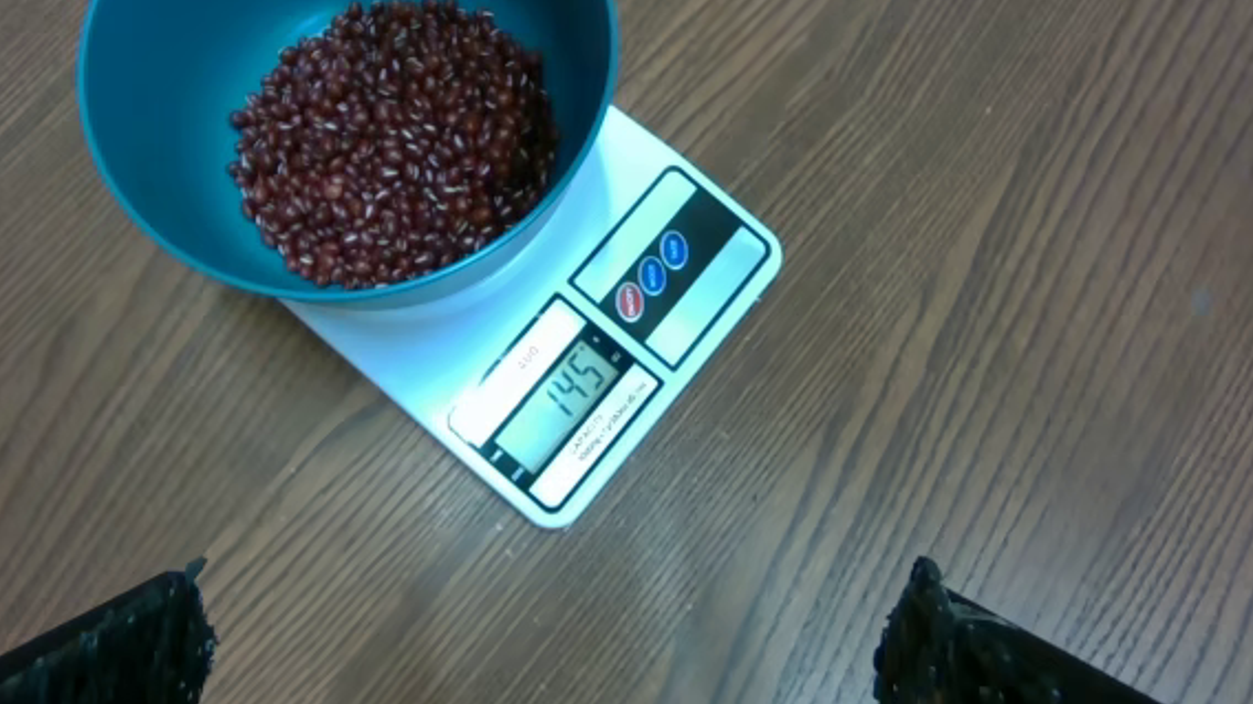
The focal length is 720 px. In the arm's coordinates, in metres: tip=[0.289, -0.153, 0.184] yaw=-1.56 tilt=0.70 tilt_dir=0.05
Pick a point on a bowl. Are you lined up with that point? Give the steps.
Bowl: at (190, 20)
Where the gripper would land if lowered vertically: (568, 568)
Error right in the picture ≈ -0.137 m
Error up in the picture ≈ 0.188 m
Picture right, in the arm's axes = (cos(yaw), sin(yaw)) = (cos(-1.56), sin(-1.56)) = (0.011, -1.000)
Picture up, in the arm's axes = (-sin(yaw), cos(yaw)) = (1.000, 0.011)
Move = error right × picture right + error up × picture up = -0.137 × (0.011, -1.000) + 0.188 × (1.000, 0.011) = (0.186, 0.139) m
New position = tip + move = (0.289, -0.153) + (0.186, 0.139) = (0.475, -0.014) m
Length of the move = √(0.186² + 0.139²) = 0.232 m
Lined up (within 0.02 m)? 0.232 ≥ 0.02, so no
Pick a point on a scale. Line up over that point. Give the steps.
Scale: at (539, 367)
Where the gripper would land if lowered vertically: (568, 568)
Error right in the picture ≈ -0.012 m
Error up in the picture ≈ 0.076 m
Picture right, in the arm's axes = (cos(yaw), sin(yaw)) = (cos(-1.56), sin(-1.56)) = (0.011, -1.000)
Picture up, in the arm's axes = (-sin(yaw), cos(yaw)) = (1.000, 0.011)
Move = error right × picture right + error up × picture up = -0.012 × (0.011, -1.000) + 0.076 × (1.000, 0.011) = (0.076, 0.013) m
New position = tip + move = (0.289, -0.153) + (0.076, 0.013) = (0.365, -0.140) m
Length of the move = √(0.076² + 0.013²) = 0.077 m
Already lined up (within 0.02 m)? 0.077 ≥ 0.02, so no
